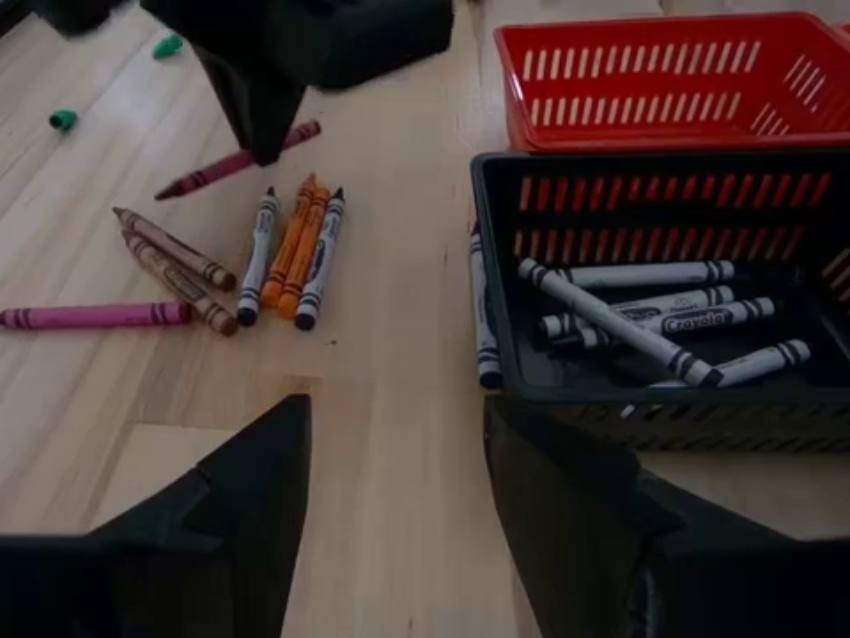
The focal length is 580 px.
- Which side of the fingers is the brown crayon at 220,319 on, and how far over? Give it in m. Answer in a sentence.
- I need to move sideways to line up with the brown crayon at 220,319, and the move is 0.067 m to the left.
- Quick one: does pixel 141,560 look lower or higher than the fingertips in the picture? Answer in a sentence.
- In the picture, pixel 141,560 appears lower than the fingertips.
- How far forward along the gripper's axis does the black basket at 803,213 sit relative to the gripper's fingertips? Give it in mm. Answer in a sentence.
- Projected onto the approach axis, the distance from the fingertips to the black basket at 803,213 comes to 129 mm.
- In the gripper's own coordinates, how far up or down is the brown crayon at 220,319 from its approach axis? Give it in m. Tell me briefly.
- Move 0.024 m down.
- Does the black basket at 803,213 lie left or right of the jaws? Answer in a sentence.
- To reach the black basket at 803,213, the hand has to go right.
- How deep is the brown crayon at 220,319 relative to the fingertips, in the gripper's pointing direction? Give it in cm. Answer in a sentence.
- Projected onto the approach axis, the distance from the fingertips to the brown crayon at 220,319 comes to 12.7 cm.
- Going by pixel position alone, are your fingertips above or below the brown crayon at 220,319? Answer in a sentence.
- In the image, the fingertips are below the brown crayon at 220,319.
